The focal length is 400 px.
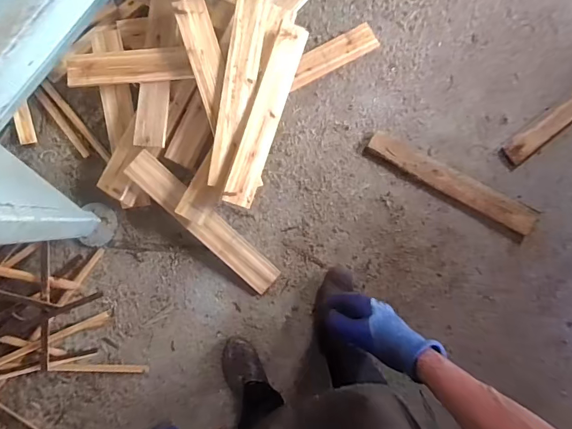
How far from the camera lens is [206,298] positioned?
112.2 cm

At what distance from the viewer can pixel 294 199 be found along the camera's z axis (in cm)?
116.8

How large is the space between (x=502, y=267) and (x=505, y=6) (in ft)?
2.546

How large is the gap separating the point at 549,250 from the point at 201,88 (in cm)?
106.1

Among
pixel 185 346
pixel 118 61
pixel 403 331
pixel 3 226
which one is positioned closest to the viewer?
pixel 403 331

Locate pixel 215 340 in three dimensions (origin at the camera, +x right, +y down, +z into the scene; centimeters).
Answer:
(-20.0, 34.2, 112.2)

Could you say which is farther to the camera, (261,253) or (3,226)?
(261,253)

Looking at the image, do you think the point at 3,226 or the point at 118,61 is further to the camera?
the point at 118,61

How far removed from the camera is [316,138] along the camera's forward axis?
117.9 centimetres

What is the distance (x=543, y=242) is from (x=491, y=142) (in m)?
0.312

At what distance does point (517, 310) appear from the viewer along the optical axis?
4.029ft

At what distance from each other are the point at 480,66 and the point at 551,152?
1.039ft

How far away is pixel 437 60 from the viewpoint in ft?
4.064

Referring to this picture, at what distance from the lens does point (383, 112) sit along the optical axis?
120.3cm

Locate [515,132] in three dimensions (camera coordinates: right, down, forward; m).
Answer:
(0.653, -0.244, 1.239)

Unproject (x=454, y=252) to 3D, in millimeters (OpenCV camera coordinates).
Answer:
(465, 101, 1217)

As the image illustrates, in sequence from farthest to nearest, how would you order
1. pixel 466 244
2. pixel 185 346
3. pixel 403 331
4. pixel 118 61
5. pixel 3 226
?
1. pixel 466 244
2. pixel 185 346
3. pixel 118 61
4. pixel 3 226
5. pixel 403 331

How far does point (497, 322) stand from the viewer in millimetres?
1217

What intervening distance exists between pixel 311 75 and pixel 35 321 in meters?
1.031

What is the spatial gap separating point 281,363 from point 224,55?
2.730 ft

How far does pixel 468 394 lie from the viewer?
45.5cm

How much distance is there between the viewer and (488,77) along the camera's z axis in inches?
48.95

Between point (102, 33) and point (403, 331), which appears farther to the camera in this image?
point (102, 33)
